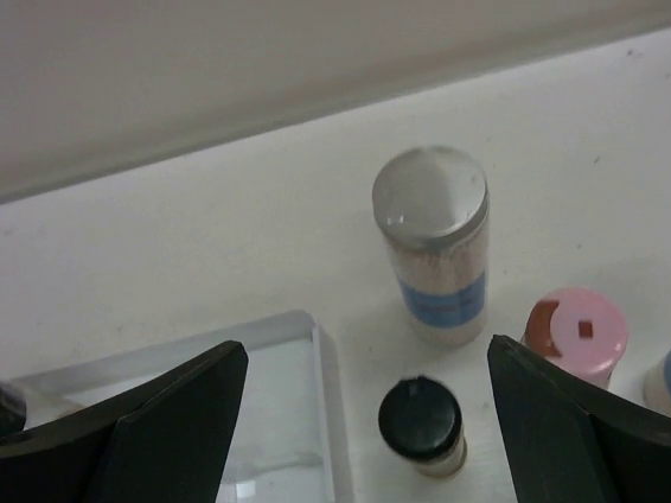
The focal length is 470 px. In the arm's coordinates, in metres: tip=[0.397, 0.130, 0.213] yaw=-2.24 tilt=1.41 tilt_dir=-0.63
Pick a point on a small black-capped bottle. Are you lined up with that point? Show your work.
Small black-capped bottle: pixel (421, 428)
Going straight down, the gripper lands at: (413, 421)
Offset right in the picture ≈ 0.003 m
Offset up in the picture ≈ -0.004 m
Picture right, in the arm's axes = (cos(yaw), sin(yaw)) = (cos(-2.24), sin(-2.24)) = (-0.620, -0.784)
Picture up, in the arm's axes = (-sin(yaw), cos(yaw)) = (0.784, -0.620)
Move = offset right × picture right + offset up × picture up = 0.003 × (-0.620, -0.784) + (-0.004) × (0.784, -0.620) = (-0.005, 0.000) m
New position = tip + move = (0.397, 0.130) + (-0.005, 0.000) = (0.392, 0.130) m
Length of the move = √((-0.005)² + 0.000²) = 0.005 m
Lined up (within 0.02 m)? 0.005 < 0.02, so yes
